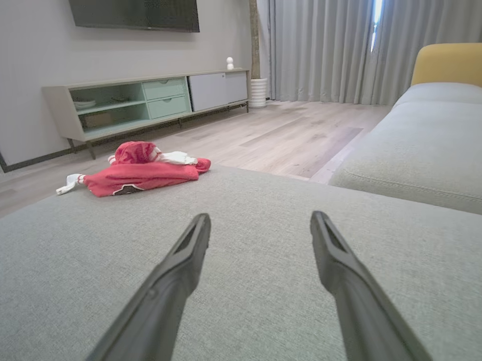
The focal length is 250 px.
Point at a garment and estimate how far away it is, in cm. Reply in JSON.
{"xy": [143, 169], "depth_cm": 41.1}
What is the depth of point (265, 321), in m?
0.198
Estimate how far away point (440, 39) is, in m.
2.653
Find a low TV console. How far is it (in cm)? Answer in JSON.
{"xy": [139, 102], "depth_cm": 200.6}
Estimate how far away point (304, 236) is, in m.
0.284
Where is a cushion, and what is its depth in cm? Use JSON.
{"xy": [458, 156], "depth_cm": 54.6}
